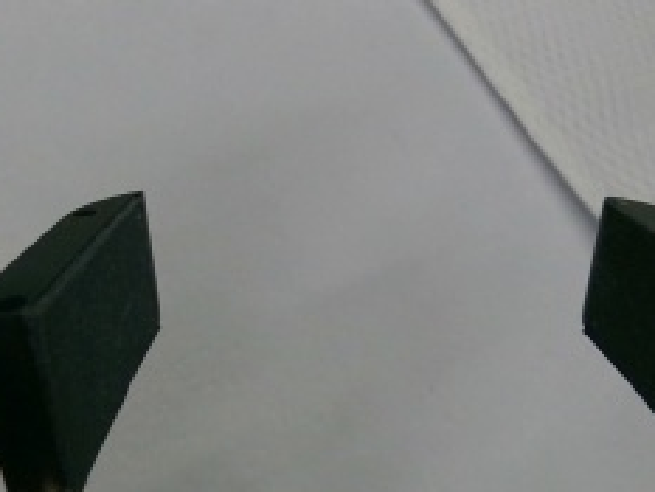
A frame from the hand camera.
Work out how far pixel (378,338) is from the camera's viewpoint.
A. 0.177 m
B. 0.048 m
C. 0.092 m
D. 0.340 m
A

Estimate the camera's range to the smooth white table cover at (158,80).
A. 0.669 m
B. 0.379 m
C. 0.215 m
D. 1.182 m
C

In three-dimensional space, how far apart are the smooth white table cover at (158,80) and pixel (29,454)?
A. 0.164 m
B. 0.355 m
A

Estimate the distance from the camera to pixel (96,122).
A. 0.308 m
B. 0.203 m
B

What is the true 3D distance from pixel (372,37) to pixel (94,333)?
A. 0.117 m
B. 0.189 m
B

What depth would a depth sensor at the camera report for pixel (29,454)?
A. 0.042 m
B. 0.076 m
C. 0.013 m
D. 0.024 m
B

Estimate the real-world distance between pixel (378,338) and pixel (445,316).
0.022 m

Let me check the distance from pixel (122,29) to pixel (96,122).
A. 0.179 m
B. 0.357 m
C. 0.090 m
D. 0.045 m
D

